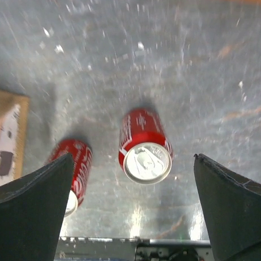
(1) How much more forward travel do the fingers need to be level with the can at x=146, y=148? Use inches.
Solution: Looks like 2.3 in.
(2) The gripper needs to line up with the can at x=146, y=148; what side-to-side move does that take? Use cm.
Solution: Something like 1.3 cm right.
